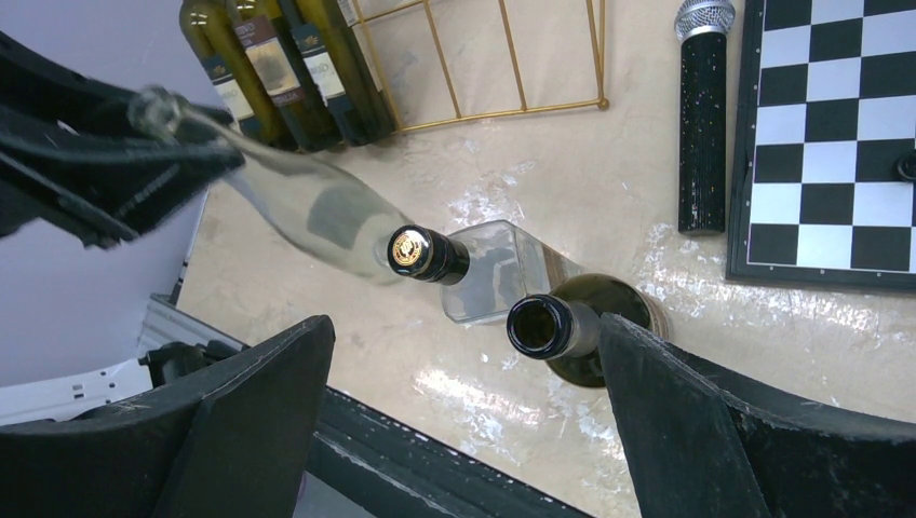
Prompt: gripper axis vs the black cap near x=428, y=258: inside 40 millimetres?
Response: No.

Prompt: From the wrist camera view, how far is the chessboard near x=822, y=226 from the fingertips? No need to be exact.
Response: 380 millimetres.

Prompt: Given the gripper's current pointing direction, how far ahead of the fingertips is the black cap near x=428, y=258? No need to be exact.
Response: 92 millimetres.

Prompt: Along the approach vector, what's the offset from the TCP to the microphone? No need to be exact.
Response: 259 millimetres.

